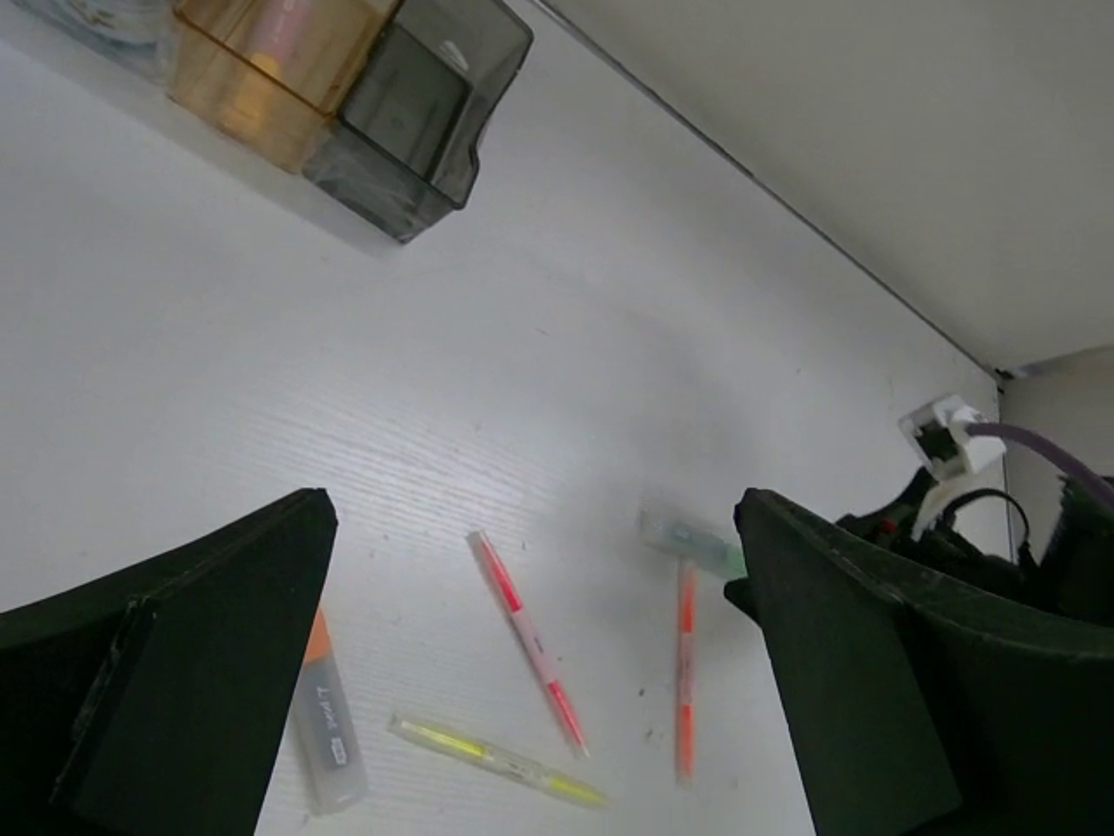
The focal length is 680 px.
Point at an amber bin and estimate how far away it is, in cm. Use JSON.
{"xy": [275, 114], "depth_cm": 35.1}
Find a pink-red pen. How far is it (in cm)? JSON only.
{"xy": [484, 552], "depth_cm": 40.6}
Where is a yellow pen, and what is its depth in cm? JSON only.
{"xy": [423, 732], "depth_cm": 36.1}
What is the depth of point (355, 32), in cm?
43.6
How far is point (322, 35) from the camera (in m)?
0.416
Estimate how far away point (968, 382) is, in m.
0.864
